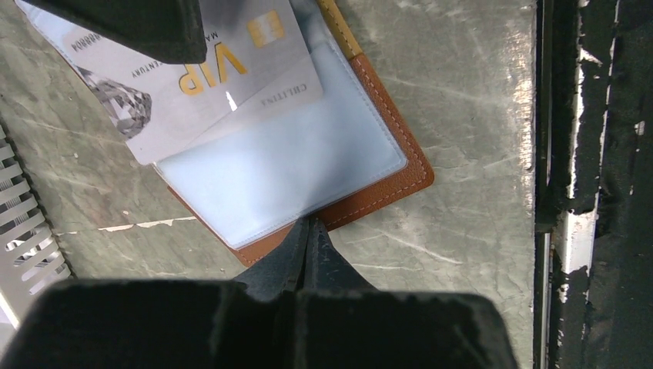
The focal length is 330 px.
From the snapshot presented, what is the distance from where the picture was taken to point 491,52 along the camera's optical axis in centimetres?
11.1

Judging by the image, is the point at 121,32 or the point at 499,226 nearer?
the point at 121,32

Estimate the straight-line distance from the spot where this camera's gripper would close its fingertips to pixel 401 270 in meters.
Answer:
0.05

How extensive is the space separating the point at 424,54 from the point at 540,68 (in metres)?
0.04

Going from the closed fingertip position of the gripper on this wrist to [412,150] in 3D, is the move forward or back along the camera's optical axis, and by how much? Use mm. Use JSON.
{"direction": "back", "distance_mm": 23}

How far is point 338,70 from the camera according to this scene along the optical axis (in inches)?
4.60

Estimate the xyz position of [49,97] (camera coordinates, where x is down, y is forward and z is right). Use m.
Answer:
(-0.042, 0.153, -0.128)

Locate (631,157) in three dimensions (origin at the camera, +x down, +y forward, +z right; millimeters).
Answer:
(-10, 116, 108)

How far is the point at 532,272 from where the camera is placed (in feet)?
0.47

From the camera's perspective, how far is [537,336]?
160 millimetres

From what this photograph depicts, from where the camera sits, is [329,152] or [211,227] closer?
[329,152]

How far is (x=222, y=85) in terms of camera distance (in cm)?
12.2

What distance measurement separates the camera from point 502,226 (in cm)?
13.8

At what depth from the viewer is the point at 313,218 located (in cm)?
14.0

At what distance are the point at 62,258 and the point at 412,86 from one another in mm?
219

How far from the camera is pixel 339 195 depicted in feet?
0.45

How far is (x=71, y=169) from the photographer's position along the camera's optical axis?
17.0cm

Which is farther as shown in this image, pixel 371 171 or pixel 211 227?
pixel 211 227

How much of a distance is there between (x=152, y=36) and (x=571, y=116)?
0.441ft

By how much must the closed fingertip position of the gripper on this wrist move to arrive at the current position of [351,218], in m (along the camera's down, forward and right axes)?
(-0.004, -0.006, 0.017)

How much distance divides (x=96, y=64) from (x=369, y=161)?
10.8cm

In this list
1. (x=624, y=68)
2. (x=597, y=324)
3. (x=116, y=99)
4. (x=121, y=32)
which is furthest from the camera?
(x=597, y=324)

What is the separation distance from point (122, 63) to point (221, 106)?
0.04 m

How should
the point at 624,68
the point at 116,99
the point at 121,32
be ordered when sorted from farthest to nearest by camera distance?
the point at 116,99, the point at 624,68, the point at 121,32

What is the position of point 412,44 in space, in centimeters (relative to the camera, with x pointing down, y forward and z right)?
(-4.9, 11.5, 3.0)

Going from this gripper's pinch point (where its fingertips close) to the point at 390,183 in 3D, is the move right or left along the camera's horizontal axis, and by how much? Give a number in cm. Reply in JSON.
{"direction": "right", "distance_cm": 3.2}

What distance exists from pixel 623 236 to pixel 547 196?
34mm
